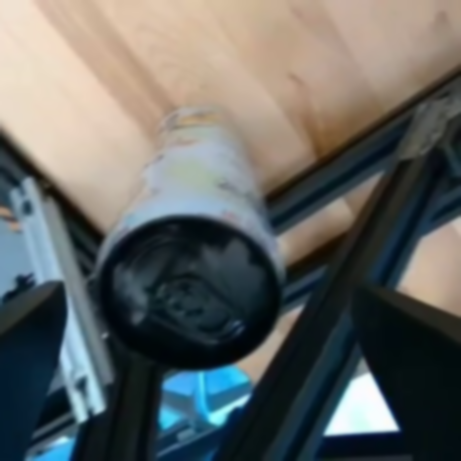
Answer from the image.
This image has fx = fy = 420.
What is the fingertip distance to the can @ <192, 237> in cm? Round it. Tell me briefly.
I estimate 2 centimeters.
